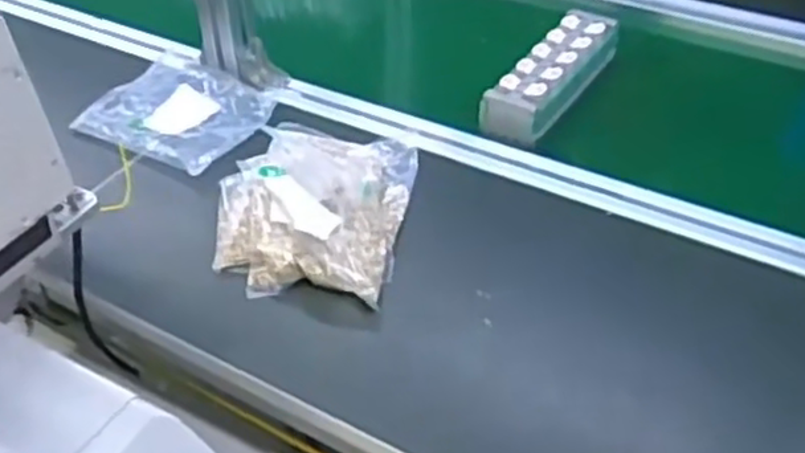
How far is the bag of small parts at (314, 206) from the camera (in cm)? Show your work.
Endpoints: (217, 212), (407, 212)
Real span ≈ 15.9 cm
Apparent span = 407 - 217 = 190 px
Focal length ≈ 840 px
Depth = focal length * real span / apparent span = 840 * 15.9 / 190 = 70.3 cm
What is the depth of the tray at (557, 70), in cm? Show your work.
Endpoints: (491, 138), (611, 18)
Real span ≈ 16.6 cm
Apparent span = sqrt((611 - 491)^2 + (138 - 18)^2) = 170 px
Depth = focal length * real span / apparent span = 840 * 16.6 / 170 = 82.0 cm
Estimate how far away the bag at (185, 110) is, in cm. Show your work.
Endpoints: (70, 129), (274, 102)
Real span ≈ 20.2 cm
Apparent span = sqrt((274 - 70)^2 + (129 - 102)^2) = 206 px
Depth = focal length * real span / apparent span = 840 * 20.2 / 206 = 82.4 cm
